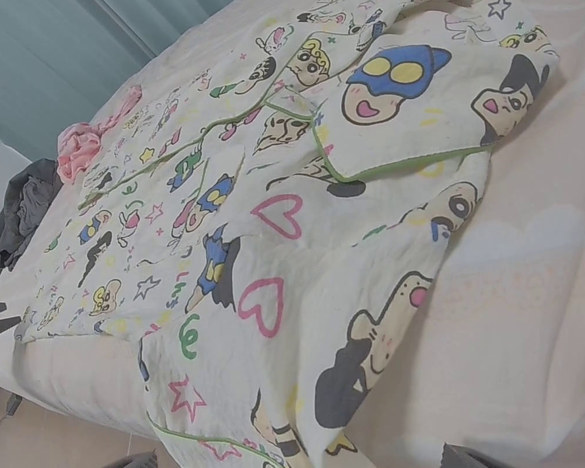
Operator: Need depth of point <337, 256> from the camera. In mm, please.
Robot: roughly 123 millimeters
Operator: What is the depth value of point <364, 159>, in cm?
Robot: roughly 14.4 centimeters
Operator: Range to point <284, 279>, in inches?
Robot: roughly 4.5 inches
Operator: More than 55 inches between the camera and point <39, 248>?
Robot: nope
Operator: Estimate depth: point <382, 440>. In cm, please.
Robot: roughly 9.0 centimeters
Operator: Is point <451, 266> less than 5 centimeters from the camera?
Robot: nope
